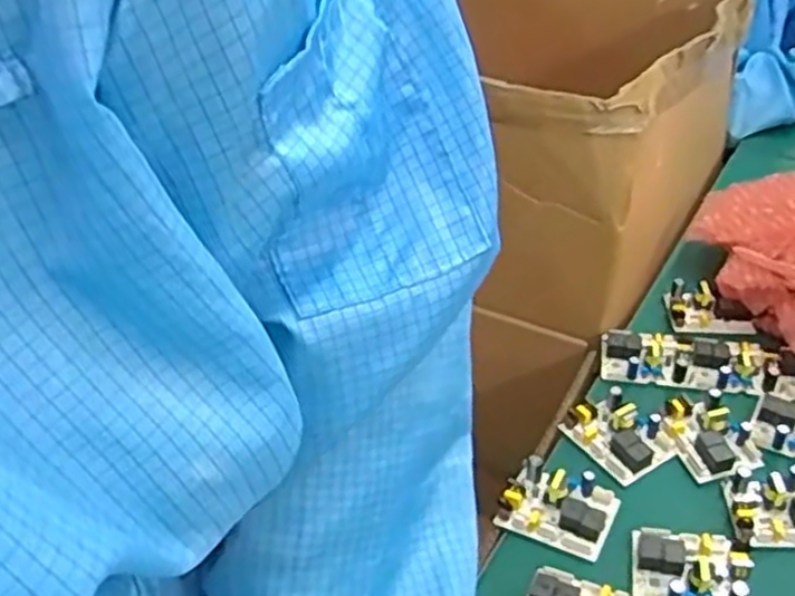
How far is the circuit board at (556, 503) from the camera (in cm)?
62.9
